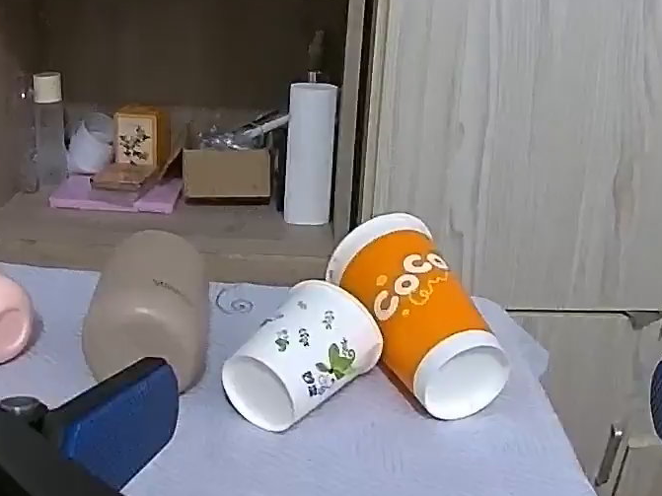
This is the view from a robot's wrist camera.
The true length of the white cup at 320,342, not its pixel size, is 9.8 cm.
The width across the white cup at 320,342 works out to 5.6 cm.
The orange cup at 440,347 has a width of 6.1 cm.
